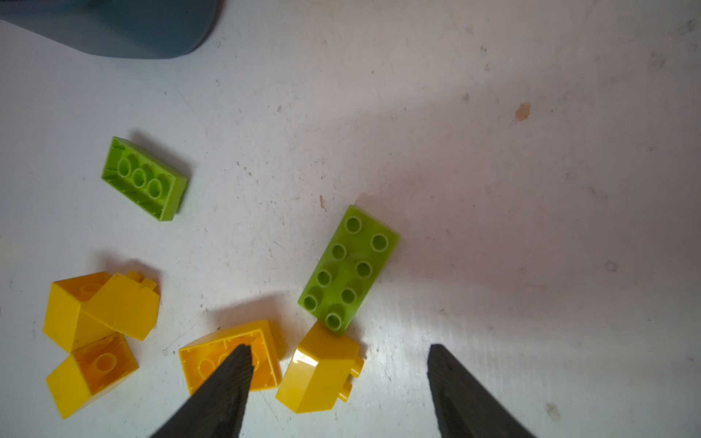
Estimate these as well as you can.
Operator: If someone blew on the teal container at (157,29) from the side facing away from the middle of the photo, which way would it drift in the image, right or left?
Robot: right
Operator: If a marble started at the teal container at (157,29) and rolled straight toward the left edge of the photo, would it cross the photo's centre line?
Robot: no
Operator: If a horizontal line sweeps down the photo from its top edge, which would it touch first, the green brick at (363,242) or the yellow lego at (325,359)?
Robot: the green brick
